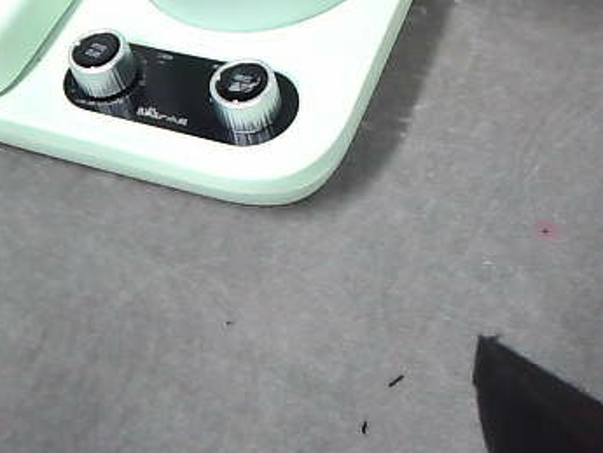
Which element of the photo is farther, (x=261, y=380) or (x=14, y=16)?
(x=14, y=16)

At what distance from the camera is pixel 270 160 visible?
1.236 ft

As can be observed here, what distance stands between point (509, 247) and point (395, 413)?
0.10m

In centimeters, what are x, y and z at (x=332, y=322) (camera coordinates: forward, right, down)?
(38.8, 1.5, 4.6)

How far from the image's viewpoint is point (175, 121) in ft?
1.30

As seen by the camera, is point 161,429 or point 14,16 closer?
point 161,429

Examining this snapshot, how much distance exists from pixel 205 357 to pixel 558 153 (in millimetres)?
210

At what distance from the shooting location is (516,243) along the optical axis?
0.40 meters

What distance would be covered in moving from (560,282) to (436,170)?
0.277 ft

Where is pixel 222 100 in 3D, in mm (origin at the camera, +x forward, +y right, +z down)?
(376, -38, -61)

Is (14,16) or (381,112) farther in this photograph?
(381,112)

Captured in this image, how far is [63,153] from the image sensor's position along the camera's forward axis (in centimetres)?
42.3

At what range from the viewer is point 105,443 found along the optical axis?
0.37 metres

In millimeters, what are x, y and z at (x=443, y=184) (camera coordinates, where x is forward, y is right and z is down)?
(423, 74, -22)

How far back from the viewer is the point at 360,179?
430 millimetres

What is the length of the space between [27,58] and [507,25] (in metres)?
0.28

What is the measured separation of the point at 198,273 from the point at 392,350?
0.347ft

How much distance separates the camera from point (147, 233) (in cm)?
42.7

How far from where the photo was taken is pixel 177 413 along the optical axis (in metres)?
0.37

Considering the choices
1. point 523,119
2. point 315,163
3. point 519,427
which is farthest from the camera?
point 523,119

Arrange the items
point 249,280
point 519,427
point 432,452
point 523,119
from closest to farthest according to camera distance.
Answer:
point 519,427, point 432,452, point 249,280, point 523,119

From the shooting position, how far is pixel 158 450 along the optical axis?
1.194 ft

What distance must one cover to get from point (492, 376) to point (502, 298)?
27.5 cm
